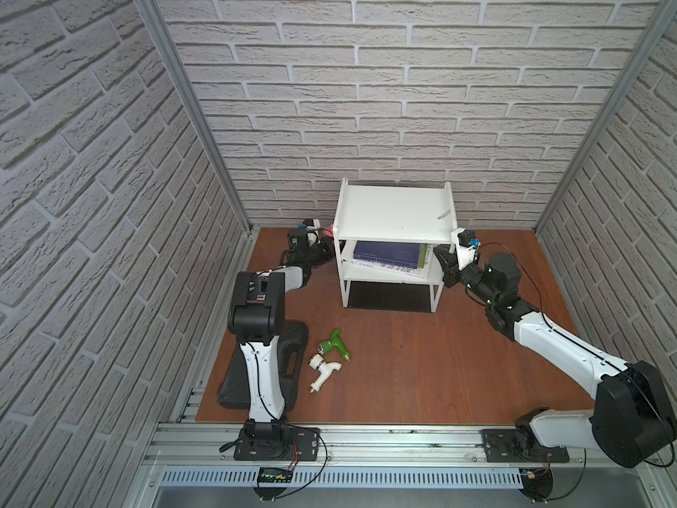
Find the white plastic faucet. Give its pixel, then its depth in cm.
(324, 368), 85.8 cm
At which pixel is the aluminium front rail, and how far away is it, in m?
(398, 448), 0.767 m
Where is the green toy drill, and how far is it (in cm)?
(324, 347), 88.4 cm
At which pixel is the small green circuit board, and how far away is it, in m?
(265, 474), 0.735 m
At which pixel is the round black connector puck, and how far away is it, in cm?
(538, 484), 71.2 cm
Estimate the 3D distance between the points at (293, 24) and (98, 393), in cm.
91.0
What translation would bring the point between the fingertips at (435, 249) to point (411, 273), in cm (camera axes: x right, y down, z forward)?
-5.4, 6.7, 6.1
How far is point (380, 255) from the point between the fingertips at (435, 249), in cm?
16.0
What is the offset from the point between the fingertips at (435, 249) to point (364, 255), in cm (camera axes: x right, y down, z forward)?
-18.9, 1.7, 7.5
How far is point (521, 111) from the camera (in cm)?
90.8
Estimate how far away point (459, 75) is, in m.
0.83
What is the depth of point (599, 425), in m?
0.45
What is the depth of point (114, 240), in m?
0.63
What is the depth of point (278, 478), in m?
0.72
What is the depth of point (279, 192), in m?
1.15
